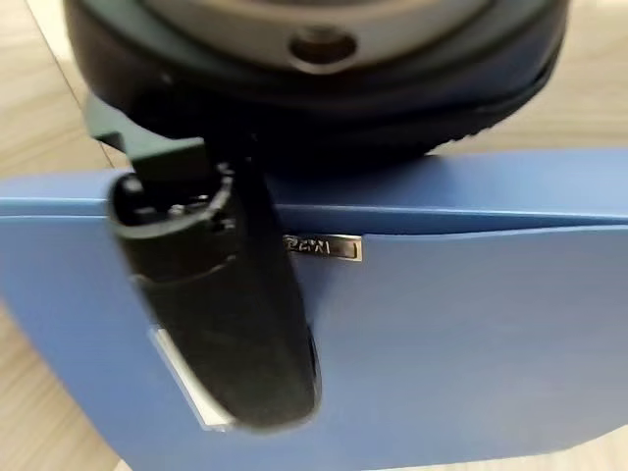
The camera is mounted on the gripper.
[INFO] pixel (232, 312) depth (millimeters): 66
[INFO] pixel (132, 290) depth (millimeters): 101
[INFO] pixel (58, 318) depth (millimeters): 113
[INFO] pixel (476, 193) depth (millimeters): 89
